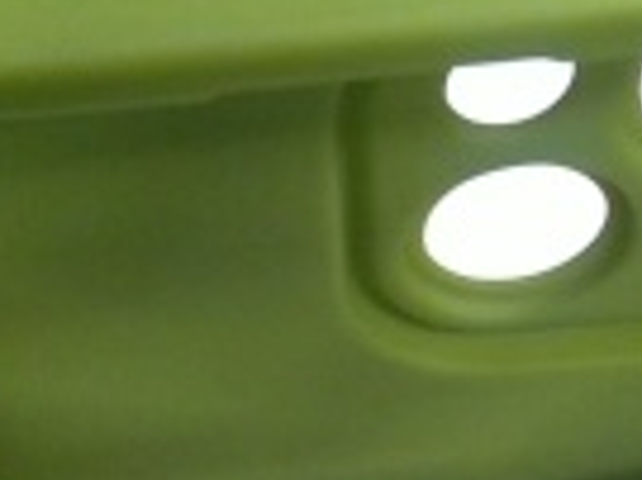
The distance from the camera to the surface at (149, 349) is 7.4 centimetres.
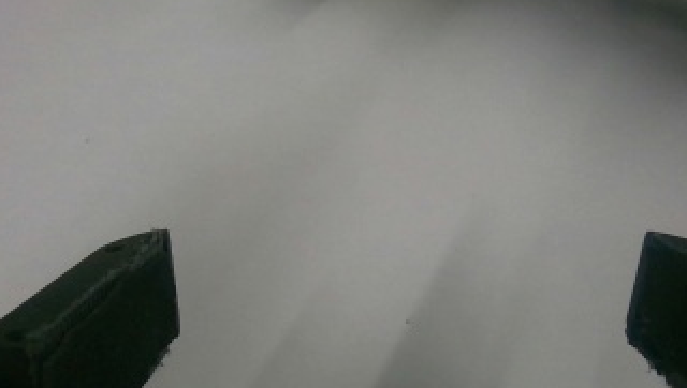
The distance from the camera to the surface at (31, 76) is 17.8 centimetres.
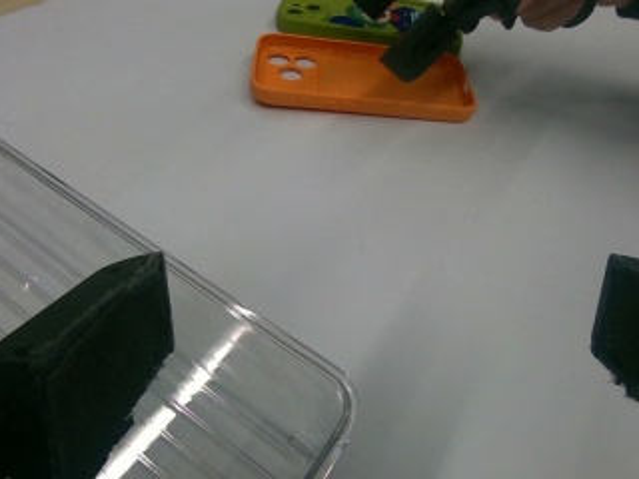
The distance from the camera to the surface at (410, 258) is 21.8 centimetres.
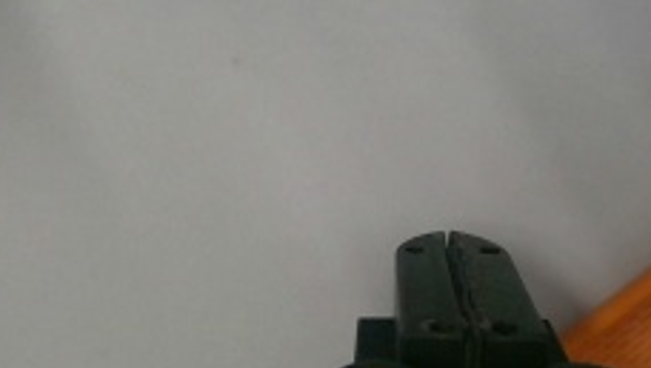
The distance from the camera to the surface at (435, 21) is 12.3 centimetres.
